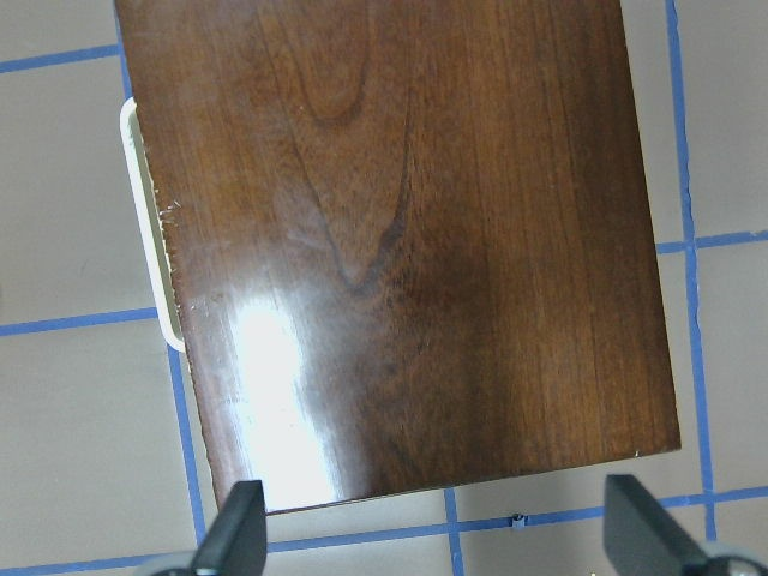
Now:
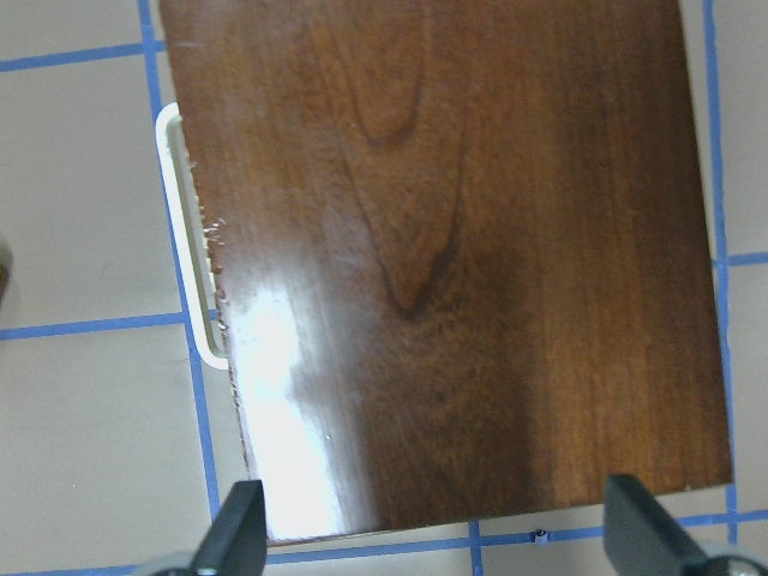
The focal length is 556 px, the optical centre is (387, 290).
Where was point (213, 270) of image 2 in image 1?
[168, 251]
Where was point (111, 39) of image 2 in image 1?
[87, 41]
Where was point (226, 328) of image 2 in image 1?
[181, 307]
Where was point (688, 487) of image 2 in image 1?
[637, 454]
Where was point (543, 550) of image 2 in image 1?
[521, 534]
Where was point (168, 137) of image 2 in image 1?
[130, 128]
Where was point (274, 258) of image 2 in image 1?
[228, 237]
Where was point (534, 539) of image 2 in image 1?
[512, 523]
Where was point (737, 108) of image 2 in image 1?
[698, 94]
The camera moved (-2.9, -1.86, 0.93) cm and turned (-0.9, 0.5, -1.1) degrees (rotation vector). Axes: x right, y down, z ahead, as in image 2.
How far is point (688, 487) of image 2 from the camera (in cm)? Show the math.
In image 1: (637, 454)
Lens distortion: small
Corrected for the turn = (637, 454) rotated by (0.9, -0.5, 1.1) degrees = (627, 449)
Disparity in x = 627 - 688 = -61 px
Pixels from centre = 627 - 387 = 240 px
Depth = (focal length * move right - pixels from centre * move ahead) / disparity = (556 * (-2.9) - 240 * 0.93) / (-61) = (-1612.4 - 223.2) / (-61) = -1835.6 / (-61) = 30.1 cm
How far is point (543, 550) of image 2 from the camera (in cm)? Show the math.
In image 1: (521, 534)
Lens distortion: small
Corrected for the turn = (521, 534) rotated by (0.9, -0.5, 1.1) degrees = (510, 526)
Disparity in x = 510 - 543 = -33 px
Pixels from centre = 510 - 387 = 123 px
Depth = (focal length * move right - pixels from centre * move ahead) / disparity = (556 * (-2.9) - 123 * 0.93) / (-33) = (-1612.4 - 114.39) / (-33) = -1726.79 / (-33) = 52.3 cm
